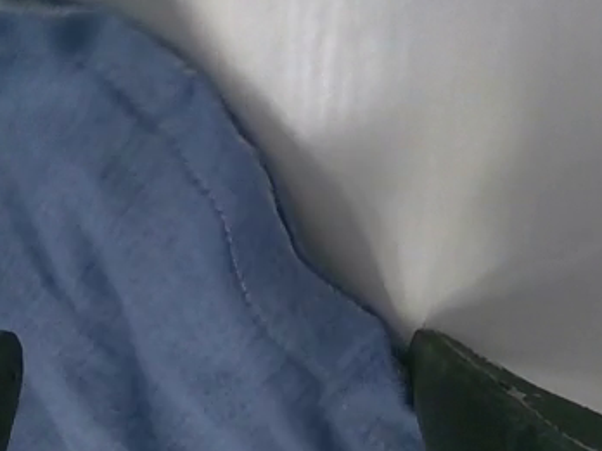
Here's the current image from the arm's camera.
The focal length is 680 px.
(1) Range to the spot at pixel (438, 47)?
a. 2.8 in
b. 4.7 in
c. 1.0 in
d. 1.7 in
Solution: b
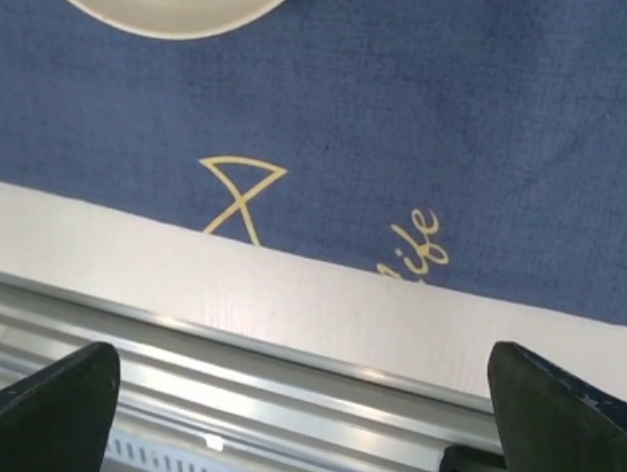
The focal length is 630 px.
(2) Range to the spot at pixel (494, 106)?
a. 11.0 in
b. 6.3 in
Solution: a
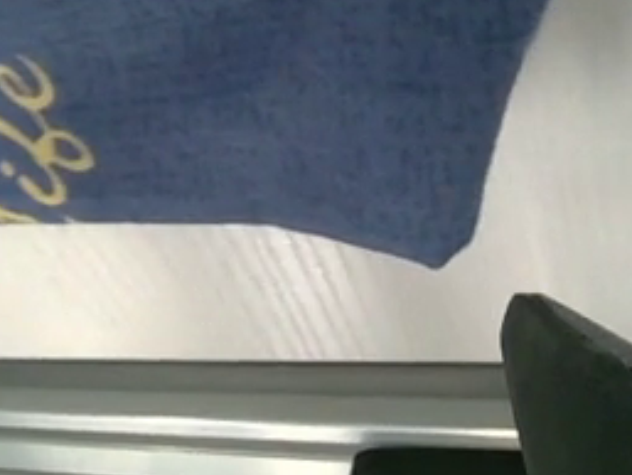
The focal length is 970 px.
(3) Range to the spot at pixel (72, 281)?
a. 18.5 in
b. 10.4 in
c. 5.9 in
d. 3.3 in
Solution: b
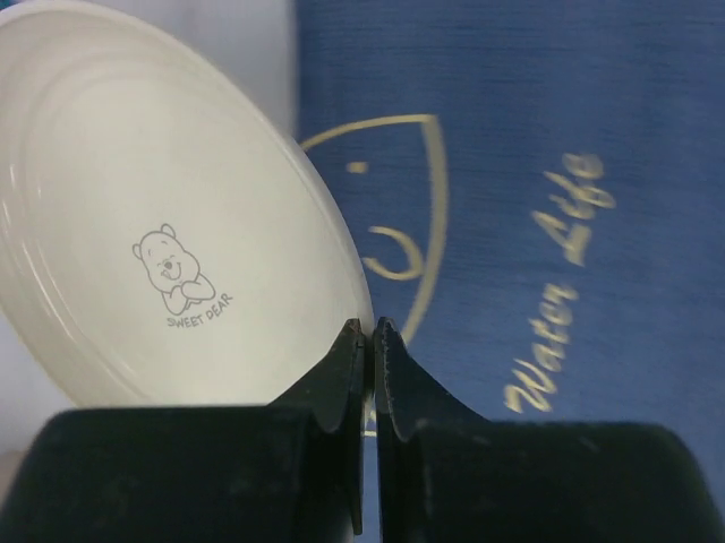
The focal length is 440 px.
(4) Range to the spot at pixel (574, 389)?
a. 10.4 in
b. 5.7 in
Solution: a
